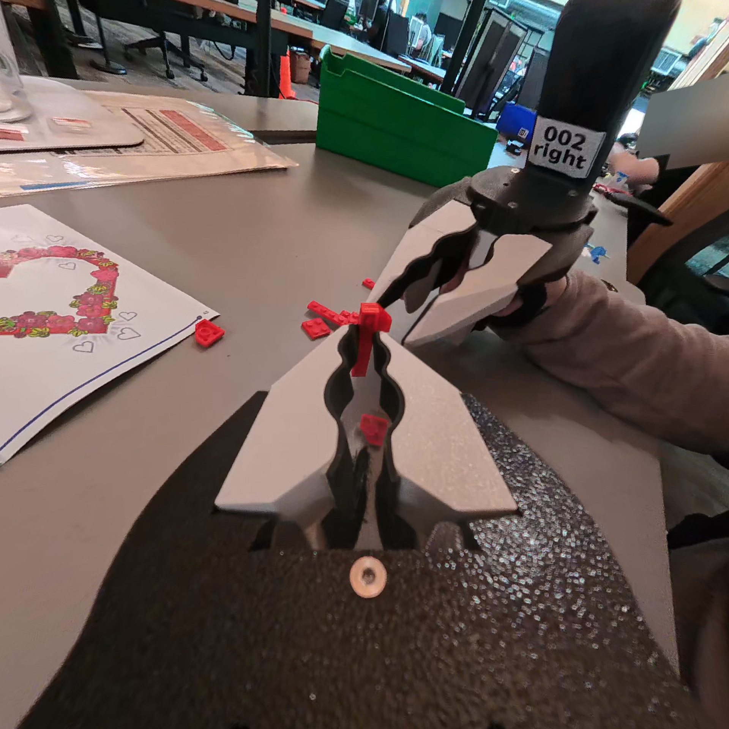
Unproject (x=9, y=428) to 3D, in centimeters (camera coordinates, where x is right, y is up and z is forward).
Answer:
(-15.4, -2.8, 13.3)

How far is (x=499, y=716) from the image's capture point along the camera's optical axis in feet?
0.123

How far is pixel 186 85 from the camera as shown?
2922 millimetres

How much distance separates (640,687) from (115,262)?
297 millimetres

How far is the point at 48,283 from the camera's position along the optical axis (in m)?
0.185

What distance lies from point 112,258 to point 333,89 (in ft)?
1.315

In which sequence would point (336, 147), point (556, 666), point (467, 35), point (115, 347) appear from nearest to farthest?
point (556, 666)
point (115, 347)
point (336, 147)
point (467, 35)

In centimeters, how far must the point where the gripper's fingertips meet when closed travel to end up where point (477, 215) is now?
11.6

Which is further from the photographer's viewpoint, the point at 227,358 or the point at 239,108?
the point at 239,108

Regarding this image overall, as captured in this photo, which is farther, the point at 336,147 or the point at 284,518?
the point at 336,147

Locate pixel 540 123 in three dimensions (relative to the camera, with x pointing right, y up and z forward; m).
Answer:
(0.104, 0.142, 0.181)

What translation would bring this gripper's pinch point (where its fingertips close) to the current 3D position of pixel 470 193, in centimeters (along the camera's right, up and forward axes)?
(6.8, 9.5, 4.5)

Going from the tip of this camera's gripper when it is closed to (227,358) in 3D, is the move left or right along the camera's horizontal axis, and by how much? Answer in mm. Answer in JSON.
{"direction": "left", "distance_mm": 86}

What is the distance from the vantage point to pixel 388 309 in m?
0.275

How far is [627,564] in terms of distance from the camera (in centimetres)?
18.3

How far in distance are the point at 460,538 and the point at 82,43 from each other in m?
4.596

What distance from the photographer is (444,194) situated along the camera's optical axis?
20.0cm

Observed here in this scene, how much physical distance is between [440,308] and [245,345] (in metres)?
0.129

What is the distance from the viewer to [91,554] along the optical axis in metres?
0.118

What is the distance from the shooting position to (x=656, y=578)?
183 mm

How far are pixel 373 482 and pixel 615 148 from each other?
1.888 meters

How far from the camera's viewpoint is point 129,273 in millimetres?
212

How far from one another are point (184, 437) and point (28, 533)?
6.0 cm

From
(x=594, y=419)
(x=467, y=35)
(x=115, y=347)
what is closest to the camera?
(x=115, y=347)

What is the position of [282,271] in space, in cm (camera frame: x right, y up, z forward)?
(-7.1, 8.0, 26.4)

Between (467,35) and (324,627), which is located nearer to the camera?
(324,627)

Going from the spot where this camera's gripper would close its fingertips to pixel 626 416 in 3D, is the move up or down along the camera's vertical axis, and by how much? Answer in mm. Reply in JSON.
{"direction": "down", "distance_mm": 61}
